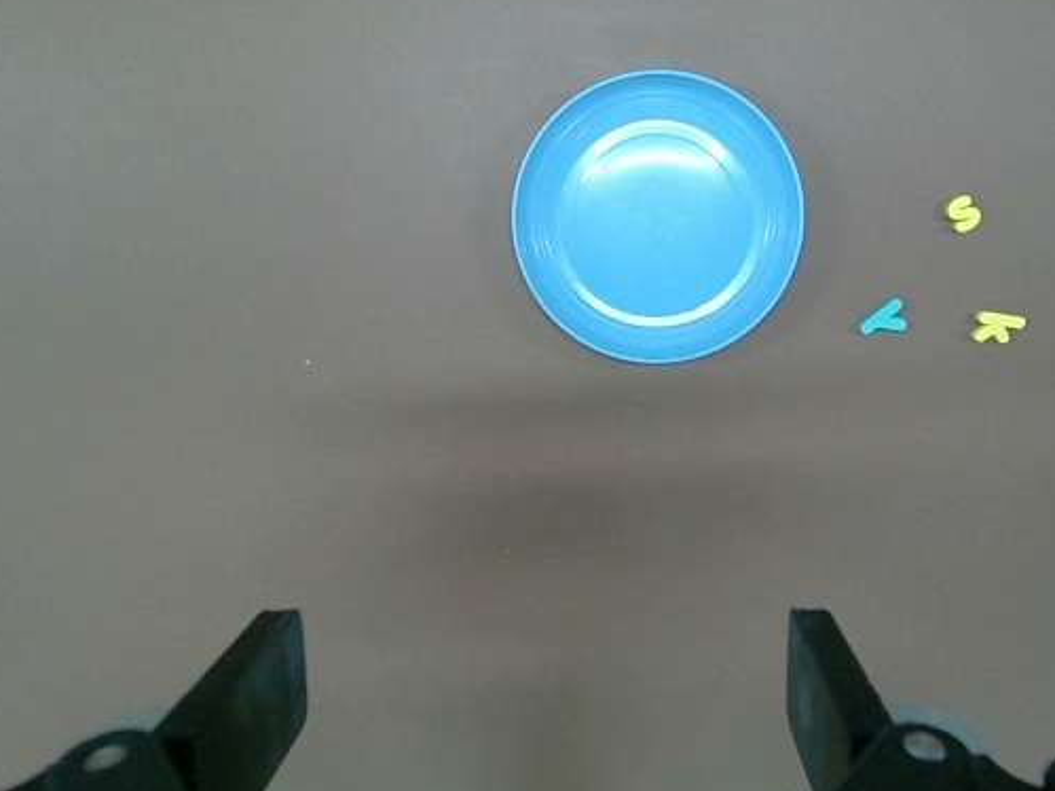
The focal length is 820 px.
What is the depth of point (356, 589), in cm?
61.8
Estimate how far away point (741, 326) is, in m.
0.566
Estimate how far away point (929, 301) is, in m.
0.587
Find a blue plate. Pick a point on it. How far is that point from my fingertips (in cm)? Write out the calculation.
Where the fingertips would meet: pixel (549, 627), depth ~ 16.4 cm
Blue plate: pixel (658, 191), depth ~ 57.1 cm
Ahead = object depth - fingertip depth = 57.1 - 16.4 = 40.7 cm
Right of the fingertips ~ 5.1 cm
Down from the fingertips ~ -15.0 cm
Total distance = sqrt(ahead**2 + right**2 + down**2) = sqrt(40.7**2 + 5.1**2 + (-15.0)**2) = 43.7 cm
